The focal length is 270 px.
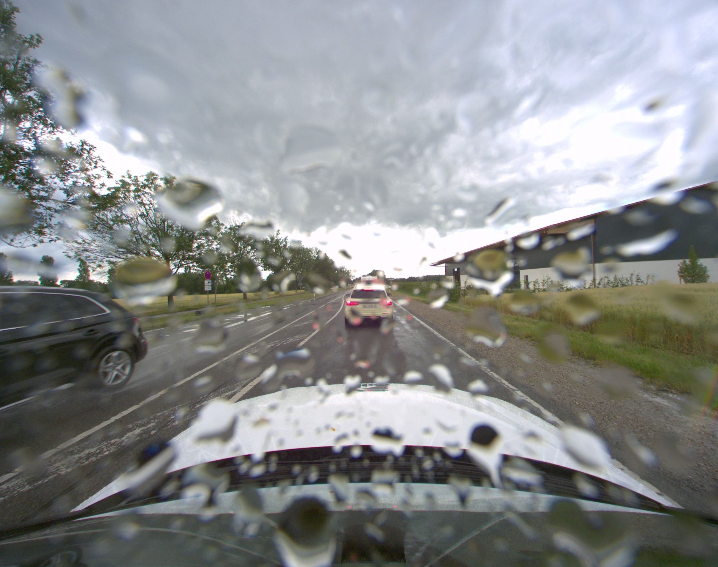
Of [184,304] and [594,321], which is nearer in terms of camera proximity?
[594,321]

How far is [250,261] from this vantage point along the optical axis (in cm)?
3571

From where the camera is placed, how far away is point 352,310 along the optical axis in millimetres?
9376

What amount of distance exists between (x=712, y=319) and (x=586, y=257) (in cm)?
2921

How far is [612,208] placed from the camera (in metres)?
26.9

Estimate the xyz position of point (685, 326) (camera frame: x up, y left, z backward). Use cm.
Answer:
(-105, -771, -645)

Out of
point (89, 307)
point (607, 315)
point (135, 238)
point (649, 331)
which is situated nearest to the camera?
point (89, 307)

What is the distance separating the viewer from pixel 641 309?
7492 mm

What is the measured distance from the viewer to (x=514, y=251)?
144 ft

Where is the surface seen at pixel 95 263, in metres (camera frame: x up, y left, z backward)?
(1.28, 19.29, -19.28)

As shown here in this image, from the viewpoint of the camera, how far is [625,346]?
636 centimetres

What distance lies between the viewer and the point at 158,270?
23.3m

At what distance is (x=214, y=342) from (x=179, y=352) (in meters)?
1.58

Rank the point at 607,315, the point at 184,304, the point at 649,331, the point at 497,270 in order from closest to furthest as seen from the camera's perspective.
the point at 649,331 < the point at 607,315 < the point at 184,304 < the point at 497,270

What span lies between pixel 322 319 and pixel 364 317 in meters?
3.20

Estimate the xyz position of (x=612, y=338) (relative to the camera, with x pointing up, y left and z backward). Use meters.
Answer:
(-1.43, -6.36, -6.88)

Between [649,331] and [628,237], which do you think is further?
[628,237]

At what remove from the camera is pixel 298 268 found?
2492 inches

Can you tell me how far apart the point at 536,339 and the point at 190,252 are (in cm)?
2493

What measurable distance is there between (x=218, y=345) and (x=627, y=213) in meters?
38.5

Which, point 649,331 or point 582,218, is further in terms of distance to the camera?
point 582,218

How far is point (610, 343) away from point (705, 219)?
36752mm

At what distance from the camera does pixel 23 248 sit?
11696 millimetres
